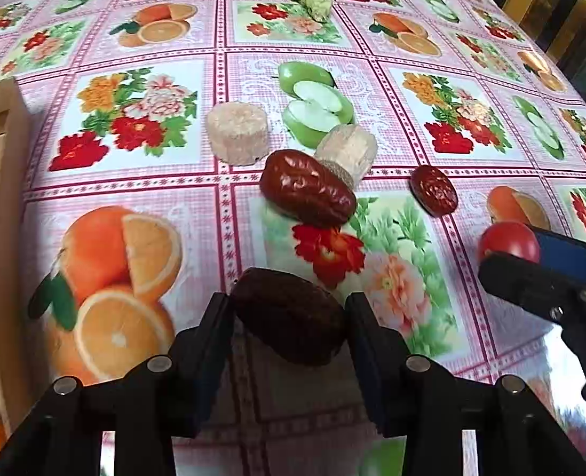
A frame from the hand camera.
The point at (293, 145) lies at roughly 183 mm from the camera.
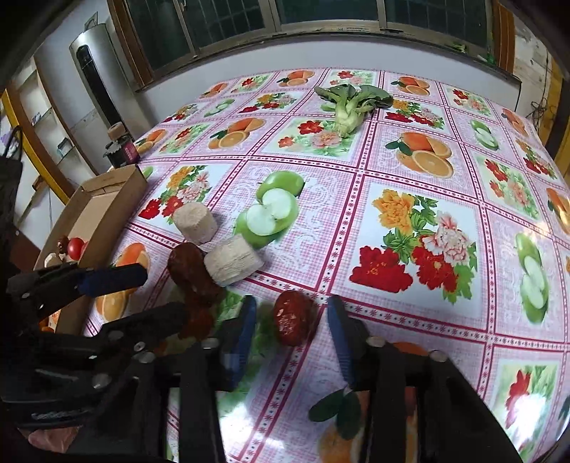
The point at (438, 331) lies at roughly 103 mm from the camera.
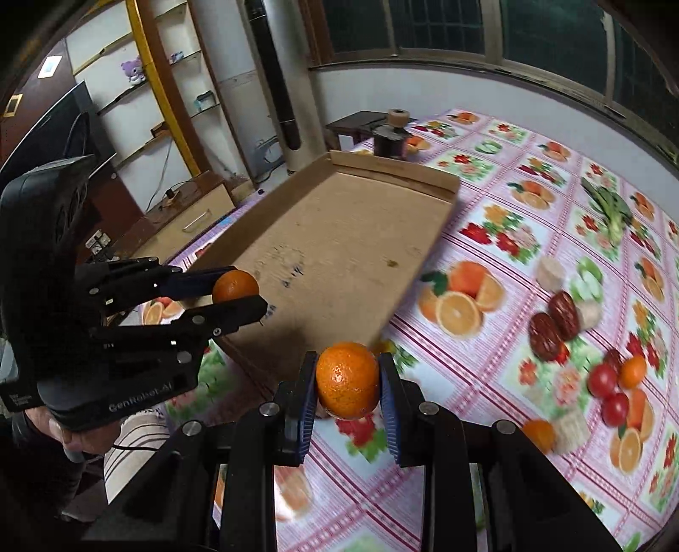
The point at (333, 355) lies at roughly 103 mm from the camera.
